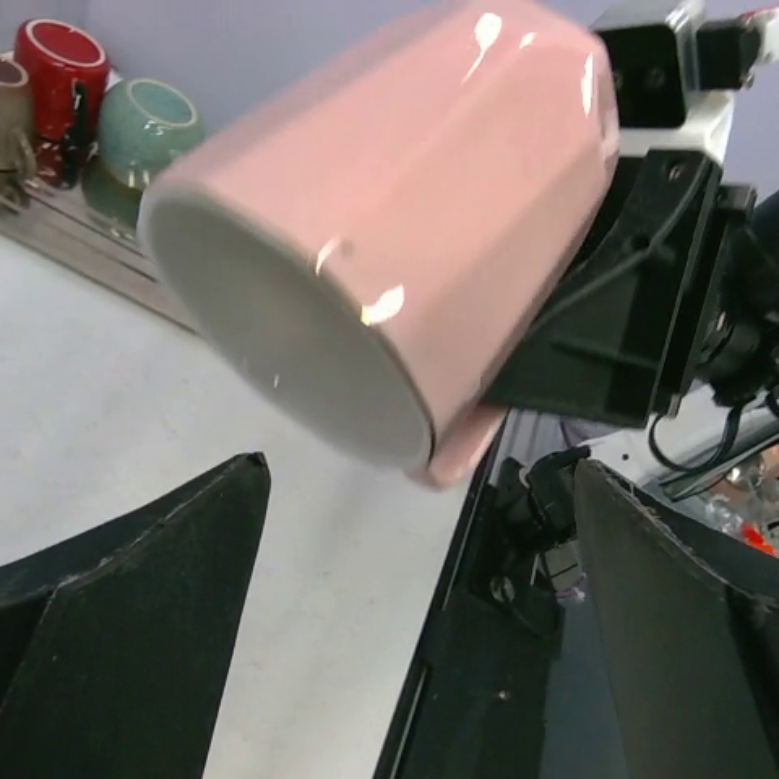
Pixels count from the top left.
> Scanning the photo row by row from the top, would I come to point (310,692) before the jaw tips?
No
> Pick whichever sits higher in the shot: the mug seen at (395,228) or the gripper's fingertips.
The mug seen at (395,228)
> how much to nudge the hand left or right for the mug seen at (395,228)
0.1 inches to the left
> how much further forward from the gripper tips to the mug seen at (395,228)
Approximately 0.4 inches
